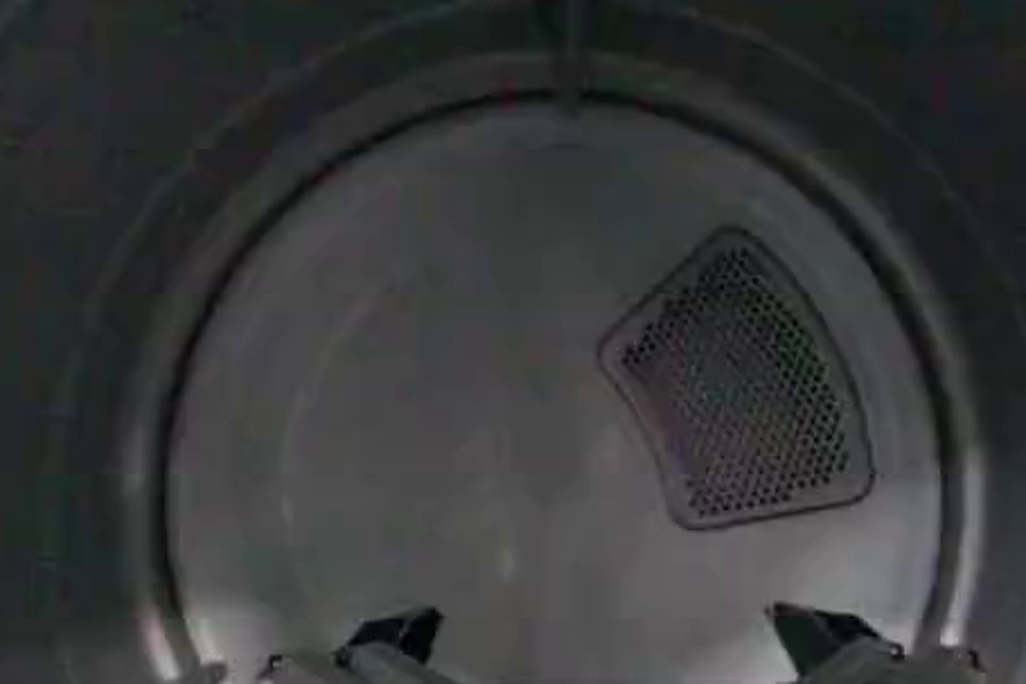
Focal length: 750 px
(1) How far is the perforated vent at pixel (x=743, y=380) from where the picture was taken? Tell me briefly.
Solution: Close to 533 mm.
(2) Depth to the drum at pixel (x=427, y=443), please. Answer in a sentence.
Solution: I'd say 545 mm.
(3) the perforated vent at pixel (x=743, y=380), width
Tell me briefly.
Solution: roughly 149 mm
